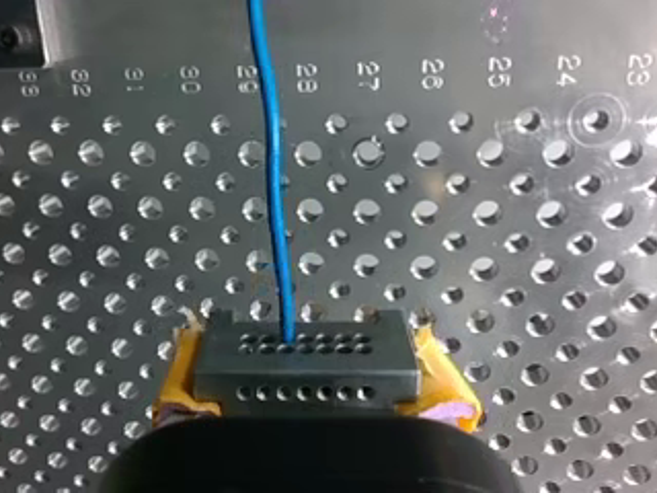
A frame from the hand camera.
How far does point <465, 226> lie from the point of view of this shot? Answer: 213 mm
Out of point <606, 159> and point <40, 210>, which is closer in? Answer: point <606, 159>
How far back from the lens is point <405, 284>? Answer: 223 mm
Point <354, 194> — depth? Answer: 214 mm
Estimate, in the real 3D scene, the distance from point <606, 159> to point <103, 175>. Answer: 171 mm
dist point <107, 148> to point <465, 226>? Answer: 129 mm
What's the distance to point <103, 175> from the camera position? Answer: 224 mm
